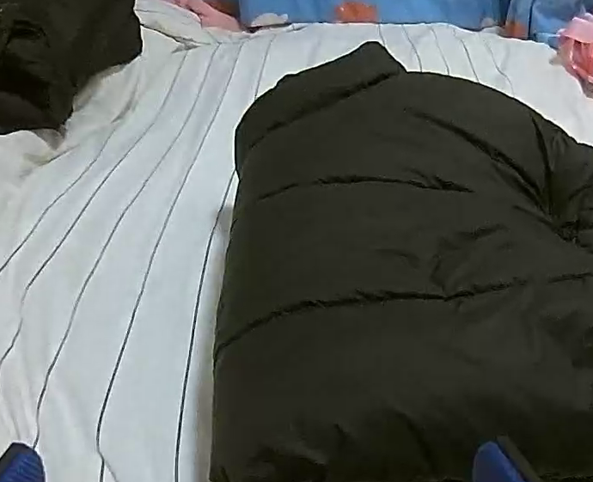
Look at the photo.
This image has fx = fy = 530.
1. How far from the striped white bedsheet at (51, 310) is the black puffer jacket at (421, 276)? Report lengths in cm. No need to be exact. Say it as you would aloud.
thirty-two centimetres
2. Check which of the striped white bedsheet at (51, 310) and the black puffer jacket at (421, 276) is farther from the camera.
the striped white bedsheet
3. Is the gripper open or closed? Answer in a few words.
The gripper is open.
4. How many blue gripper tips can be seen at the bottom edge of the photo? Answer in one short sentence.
There are two blue gripper tips at the bottom edge.
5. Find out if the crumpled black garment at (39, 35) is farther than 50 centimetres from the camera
yes
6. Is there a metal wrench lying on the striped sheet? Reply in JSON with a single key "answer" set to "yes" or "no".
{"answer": "no"}
